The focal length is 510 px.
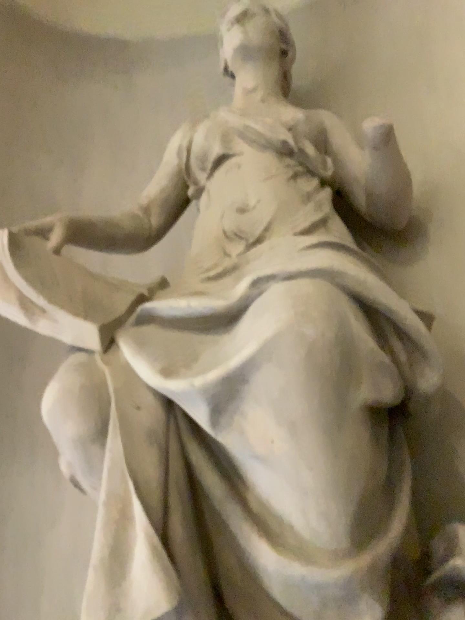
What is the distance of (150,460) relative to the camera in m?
1.20

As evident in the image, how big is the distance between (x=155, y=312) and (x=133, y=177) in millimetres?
1814

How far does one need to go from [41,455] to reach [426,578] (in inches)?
69.0

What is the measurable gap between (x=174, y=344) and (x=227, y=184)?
0.92 metres

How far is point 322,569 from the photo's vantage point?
1.08 m

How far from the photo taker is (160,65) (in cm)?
337

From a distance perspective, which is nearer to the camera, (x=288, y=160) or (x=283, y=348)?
(x=283, y=348)

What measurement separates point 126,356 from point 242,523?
49 cm

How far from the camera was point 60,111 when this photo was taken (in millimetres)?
3090

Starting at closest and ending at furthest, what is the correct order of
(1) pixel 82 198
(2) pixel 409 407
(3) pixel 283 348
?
(3) pixel 283 348 < (2) pixel 409 407 < (1) pixel 82 198

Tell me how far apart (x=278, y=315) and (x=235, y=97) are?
1657 millimetres

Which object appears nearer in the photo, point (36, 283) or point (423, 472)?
point (36, 283)

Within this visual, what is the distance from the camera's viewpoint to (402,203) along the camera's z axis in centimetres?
209

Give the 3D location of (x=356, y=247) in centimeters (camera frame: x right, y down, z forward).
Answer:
(55, -28, 230)

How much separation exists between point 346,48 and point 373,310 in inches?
88.8

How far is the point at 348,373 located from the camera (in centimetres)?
110

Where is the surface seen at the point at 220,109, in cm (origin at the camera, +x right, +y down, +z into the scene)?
(-6, -93, 237)

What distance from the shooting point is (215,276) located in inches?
63.9

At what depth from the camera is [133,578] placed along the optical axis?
1087 mm

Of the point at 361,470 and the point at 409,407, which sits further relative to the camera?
the point at 409,407

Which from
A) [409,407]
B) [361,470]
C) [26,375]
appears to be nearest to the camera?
[361,470]

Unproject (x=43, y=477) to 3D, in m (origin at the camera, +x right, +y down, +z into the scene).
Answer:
(-0.88, 0.78, 2.35)

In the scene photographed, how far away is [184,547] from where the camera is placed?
1.16 m
